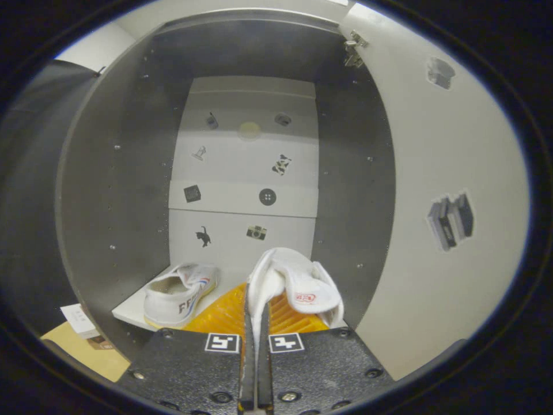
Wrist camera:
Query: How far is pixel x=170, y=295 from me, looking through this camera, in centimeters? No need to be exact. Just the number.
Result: 16
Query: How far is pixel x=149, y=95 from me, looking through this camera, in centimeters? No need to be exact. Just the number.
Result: 21
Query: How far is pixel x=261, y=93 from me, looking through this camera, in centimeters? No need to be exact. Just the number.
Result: 40
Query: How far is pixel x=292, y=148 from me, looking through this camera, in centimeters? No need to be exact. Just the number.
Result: 41
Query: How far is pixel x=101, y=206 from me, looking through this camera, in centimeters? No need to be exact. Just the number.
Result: 16
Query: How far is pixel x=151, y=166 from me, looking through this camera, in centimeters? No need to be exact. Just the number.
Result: 29
